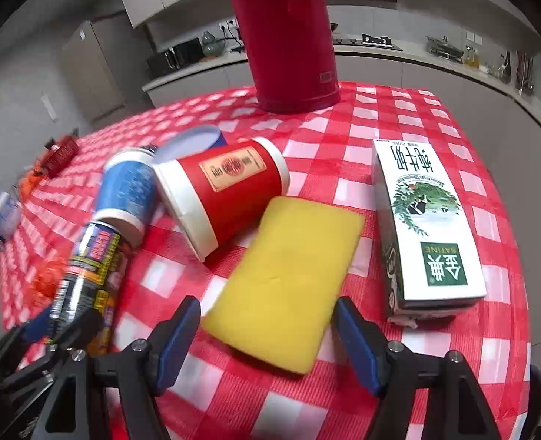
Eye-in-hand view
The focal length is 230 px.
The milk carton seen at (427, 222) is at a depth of 4.2 inches.
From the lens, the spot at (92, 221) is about 6.0 inches away.
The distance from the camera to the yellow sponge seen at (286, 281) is 4.5 inches.
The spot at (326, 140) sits 9.2 inches from the camera.
